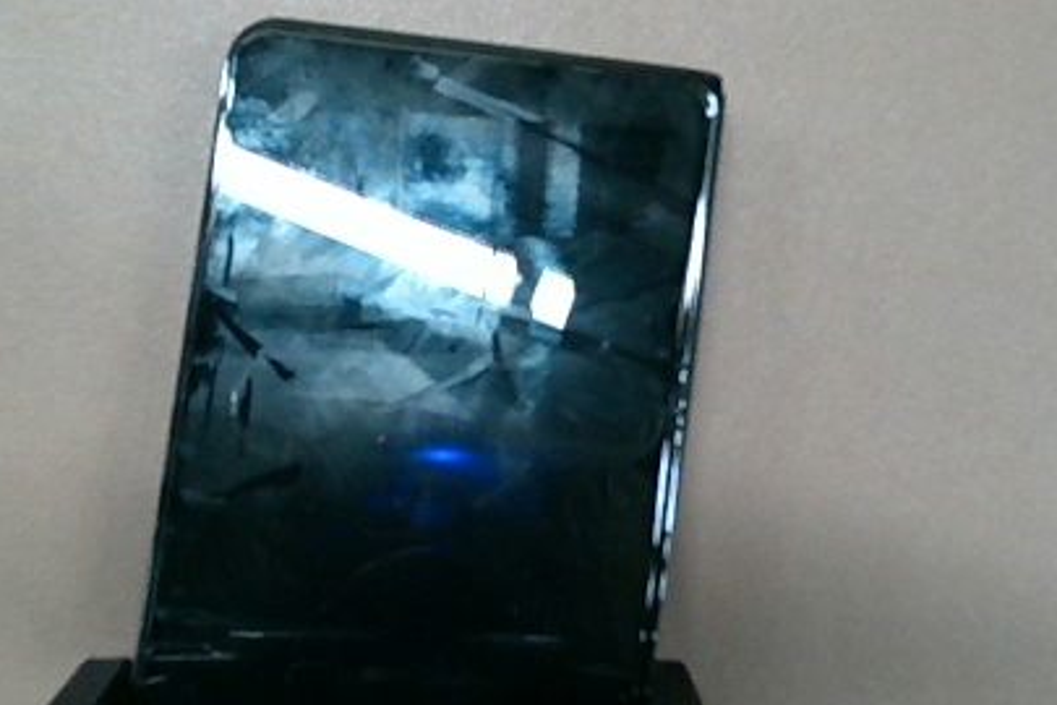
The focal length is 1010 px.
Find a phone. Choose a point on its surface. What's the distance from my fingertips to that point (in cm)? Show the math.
Where the fingertips would meet: at (391, 701), depth: about 16.4 cm
Phone: at (426, 447), depth: about 14.2 cm
Ahead = object depth - fingertip depth = 14.2 - 16.4 = -2.2 cm
Right of the fingertips: about 0.6 cm
Down from the fingertips: about -4.4 cm
Straight-line distance = sqrt(ahead^2 + right^2 + down^2) = sqrt((-2.2)^2 + 0.6^2 + (-4.4)^2) = 5.0 cm
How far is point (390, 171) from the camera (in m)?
0.142
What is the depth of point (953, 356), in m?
0.152
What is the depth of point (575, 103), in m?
0.141
